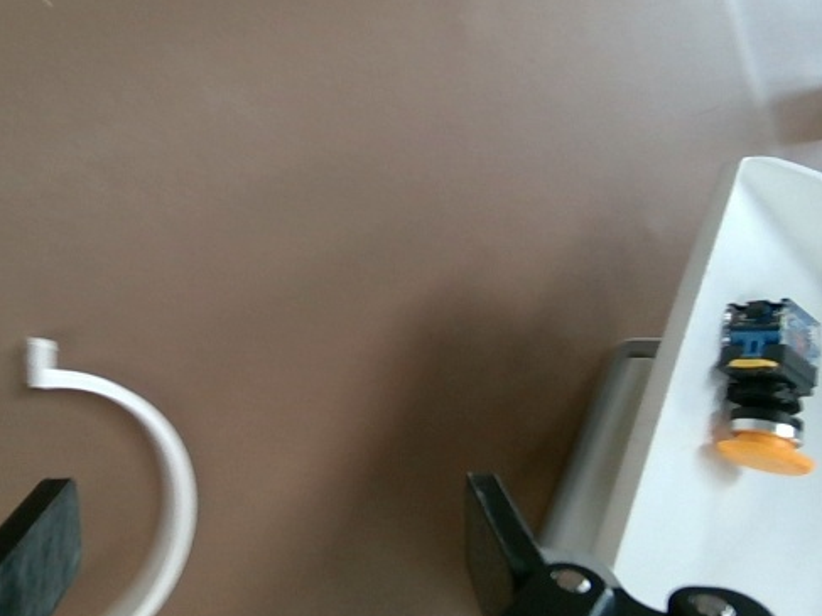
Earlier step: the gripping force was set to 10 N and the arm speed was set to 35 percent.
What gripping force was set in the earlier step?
10 N
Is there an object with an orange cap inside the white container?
Yes, an object with an orange cap is inside the white container.
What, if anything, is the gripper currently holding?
Nothing
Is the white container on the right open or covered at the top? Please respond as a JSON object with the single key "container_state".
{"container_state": "open"}
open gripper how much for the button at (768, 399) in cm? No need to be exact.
5
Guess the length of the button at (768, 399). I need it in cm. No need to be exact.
9
